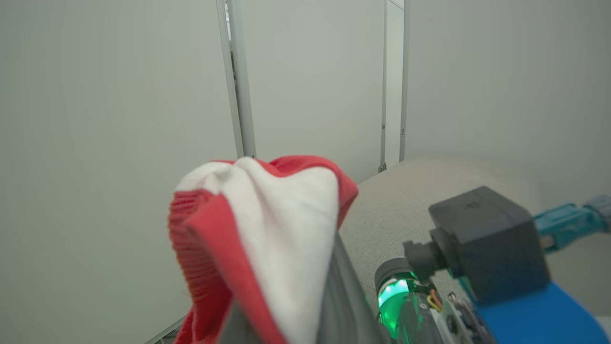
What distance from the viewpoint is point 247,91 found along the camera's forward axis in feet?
2.491

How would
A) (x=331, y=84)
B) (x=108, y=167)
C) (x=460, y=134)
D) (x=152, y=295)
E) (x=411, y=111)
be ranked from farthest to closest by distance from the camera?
(x=411, y=111)
(x=460, y=134)
(x=331, y=84)
(x=152, y=295)
(x=108, y=167)

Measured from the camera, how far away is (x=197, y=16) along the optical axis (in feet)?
1.998

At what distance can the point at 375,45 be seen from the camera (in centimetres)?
129.9

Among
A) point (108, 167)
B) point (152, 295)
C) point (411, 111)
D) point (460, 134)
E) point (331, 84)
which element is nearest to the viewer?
point (108, 167)

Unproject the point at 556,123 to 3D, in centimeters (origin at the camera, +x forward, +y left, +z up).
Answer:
(95.7, -108.3, 17.9)

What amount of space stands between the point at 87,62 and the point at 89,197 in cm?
28.7

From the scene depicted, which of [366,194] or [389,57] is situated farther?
[389,57]

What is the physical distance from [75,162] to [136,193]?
0.455 feet

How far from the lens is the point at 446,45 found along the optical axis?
44.55 inches

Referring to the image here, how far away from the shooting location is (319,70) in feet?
3.254

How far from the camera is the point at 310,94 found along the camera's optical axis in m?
0.981

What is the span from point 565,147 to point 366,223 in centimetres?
106.2

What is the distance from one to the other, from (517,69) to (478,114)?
23.7 centimetres

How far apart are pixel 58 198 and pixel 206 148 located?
33.8 cm

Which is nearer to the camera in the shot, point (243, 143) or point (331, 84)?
point (243, 143)

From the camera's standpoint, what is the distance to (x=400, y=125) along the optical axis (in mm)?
1393

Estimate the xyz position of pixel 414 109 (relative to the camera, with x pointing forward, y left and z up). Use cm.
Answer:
(131.7, -61.6, 31.6)

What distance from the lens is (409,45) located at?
125.0cm

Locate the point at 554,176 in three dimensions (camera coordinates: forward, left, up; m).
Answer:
(1.007, -1.127, -0.051)

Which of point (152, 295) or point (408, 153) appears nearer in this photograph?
point (152, 295)

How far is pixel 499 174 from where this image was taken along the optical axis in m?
0.910

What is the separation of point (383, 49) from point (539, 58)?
719mm
